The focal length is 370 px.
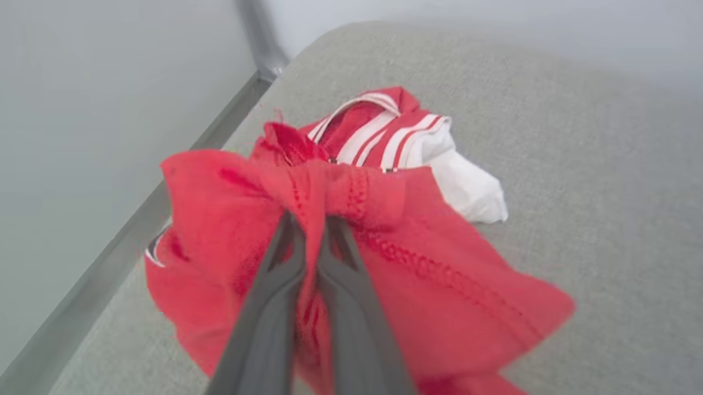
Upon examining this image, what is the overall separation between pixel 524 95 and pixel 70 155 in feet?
1.70

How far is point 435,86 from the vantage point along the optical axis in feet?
1.04

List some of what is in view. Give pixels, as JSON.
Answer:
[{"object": "garment", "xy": [446, 288]}]

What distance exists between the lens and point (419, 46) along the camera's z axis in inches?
13.85

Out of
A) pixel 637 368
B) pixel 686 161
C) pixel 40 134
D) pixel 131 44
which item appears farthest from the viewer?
pixel 131 44

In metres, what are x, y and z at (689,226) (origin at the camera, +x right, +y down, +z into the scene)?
(0.215, 0.019, 0.238)

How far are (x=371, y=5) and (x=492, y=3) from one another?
0.19 meters

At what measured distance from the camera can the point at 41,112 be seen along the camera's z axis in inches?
15.43

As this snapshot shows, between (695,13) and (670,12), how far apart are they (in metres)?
0.02

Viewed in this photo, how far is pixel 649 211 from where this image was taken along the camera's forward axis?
0.803 feet

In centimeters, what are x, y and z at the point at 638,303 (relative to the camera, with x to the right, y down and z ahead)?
(16.4, 6.1, 21.6)

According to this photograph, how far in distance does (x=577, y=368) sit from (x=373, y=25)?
343 millimetres

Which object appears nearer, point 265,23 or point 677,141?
point 677,141

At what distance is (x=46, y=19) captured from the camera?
35.6cm

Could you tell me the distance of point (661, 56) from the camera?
0.43 metres

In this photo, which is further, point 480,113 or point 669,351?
point 480,113

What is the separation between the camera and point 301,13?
64.7 centimetres

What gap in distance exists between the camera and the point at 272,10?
65.9 cm
